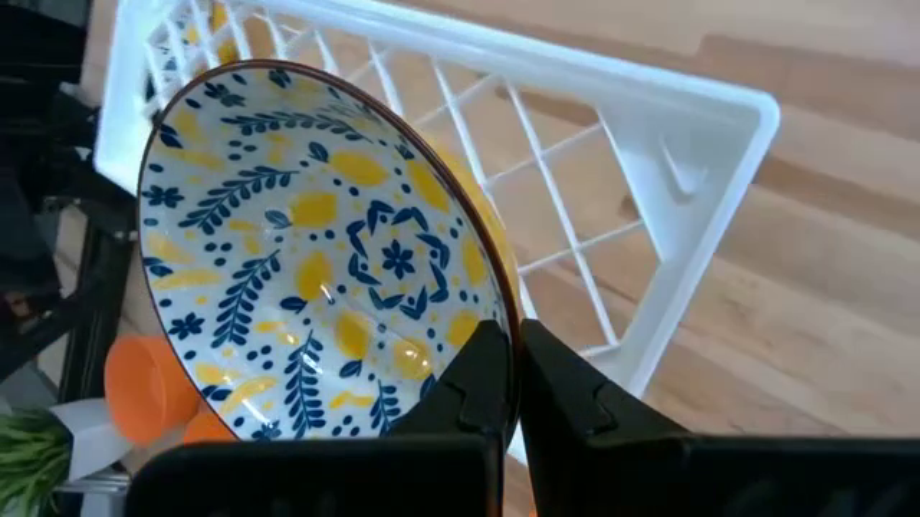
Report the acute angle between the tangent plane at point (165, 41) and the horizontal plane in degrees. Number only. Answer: 4
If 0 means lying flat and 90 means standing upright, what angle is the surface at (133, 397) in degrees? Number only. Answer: 12
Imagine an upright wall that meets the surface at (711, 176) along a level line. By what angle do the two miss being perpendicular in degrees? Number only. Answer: 28
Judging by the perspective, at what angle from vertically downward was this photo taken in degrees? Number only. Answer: 29
